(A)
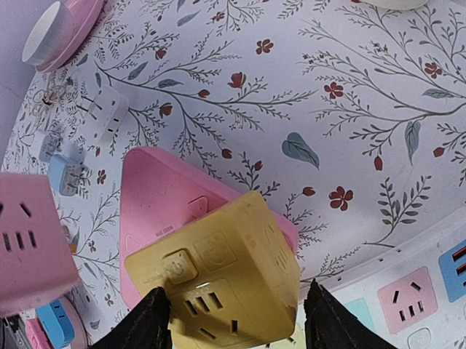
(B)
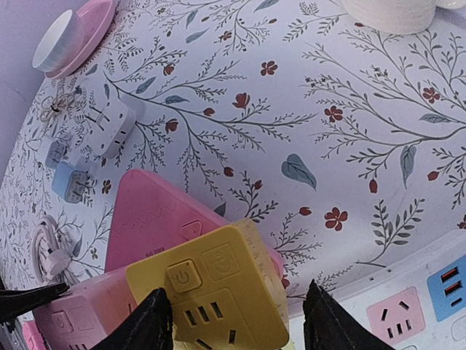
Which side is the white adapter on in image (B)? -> Left
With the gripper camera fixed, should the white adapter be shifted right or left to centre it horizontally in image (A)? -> Right
